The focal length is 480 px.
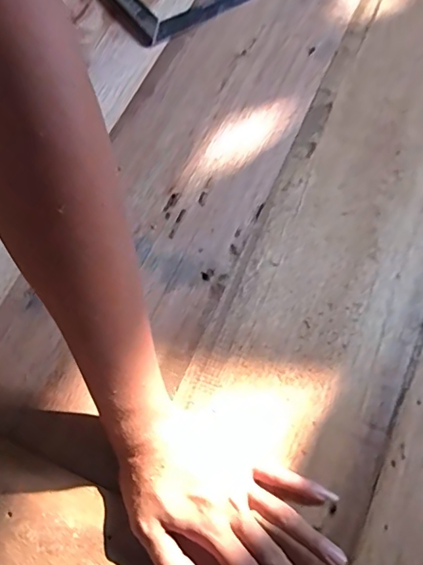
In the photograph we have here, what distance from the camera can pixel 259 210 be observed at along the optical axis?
21.69 inches

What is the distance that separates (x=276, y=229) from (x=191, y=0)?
0.346 meters

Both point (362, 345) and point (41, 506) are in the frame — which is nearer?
point (41, 506)

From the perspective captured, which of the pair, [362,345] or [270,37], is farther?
[270,37]

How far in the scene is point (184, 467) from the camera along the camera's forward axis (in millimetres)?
360

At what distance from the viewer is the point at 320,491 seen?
1.313ft

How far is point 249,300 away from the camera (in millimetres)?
494

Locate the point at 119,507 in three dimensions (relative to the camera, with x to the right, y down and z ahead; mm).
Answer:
(-74, 184, 356)

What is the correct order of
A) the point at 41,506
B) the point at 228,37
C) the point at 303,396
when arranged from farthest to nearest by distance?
the point at 228,37, the point at 303,396, the point at 41,506

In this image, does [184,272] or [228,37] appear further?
[228,37]

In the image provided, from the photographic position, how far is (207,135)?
1.951 feet

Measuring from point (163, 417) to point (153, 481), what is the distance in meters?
0.051

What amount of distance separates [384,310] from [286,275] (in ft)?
0.323

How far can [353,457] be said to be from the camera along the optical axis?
0.427 metres

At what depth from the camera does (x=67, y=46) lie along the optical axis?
0.243 m

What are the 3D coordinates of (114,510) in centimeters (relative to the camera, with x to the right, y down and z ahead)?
(-7.8, 18.7, 35.4)

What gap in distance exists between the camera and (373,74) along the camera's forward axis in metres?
0.676

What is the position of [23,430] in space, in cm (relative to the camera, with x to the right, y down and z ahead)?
(-16.4, 12.9, 37.9)

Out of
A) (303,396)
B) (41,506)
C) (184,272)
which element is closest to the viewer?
(41,506)

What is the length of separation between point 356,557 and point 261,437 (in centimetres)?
12.3

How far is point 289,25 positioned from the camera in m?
0.705

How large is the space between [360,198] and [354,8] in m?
0.289

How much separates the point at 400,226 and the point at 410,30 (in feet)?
0.958
